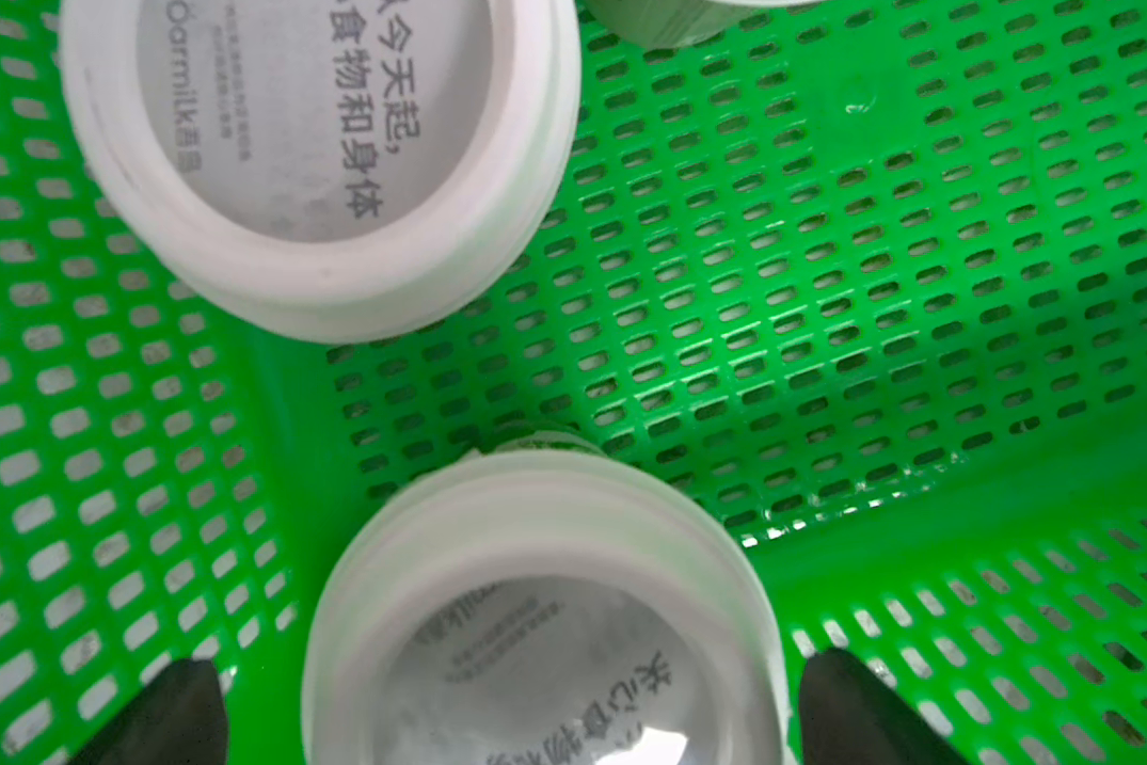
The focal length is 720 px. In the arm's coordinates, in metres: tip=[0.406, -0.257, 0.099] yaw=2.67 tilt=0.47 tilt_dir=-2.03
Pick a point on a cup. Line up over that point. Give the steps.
Cup: at (539, 559)
Going straight down, the gripper lands at: (510, 673)
Gap right in the image: about 0.003 m
Gap up in the image: about 0.017 m
Image right, in the arm's axes = (cos(yaw), sin(yaw)) = (cos(2.67), sin(2.67)) = (-0.891, 0.454)
Image up, in the arm's axes = (-sin(yaw), cos(yaw)) = (-0.454, -0.891)
Move = gap right * image right + gap up * image up = 0.003 * (-0.891, 0.454) + 0.017 * (-0.454, -0.891) = (-0.010, -0.014) m
Target = tip + move = (0.406, -0.257) + (-0.010, -0.014) = (0.396, -0.271) m
Distance to move = sqrt((-0.010)^2 + (-0.014)^2) = 0.017 m
Already lined up (within 0.02 m)? 0.017 < 0.02, so yes
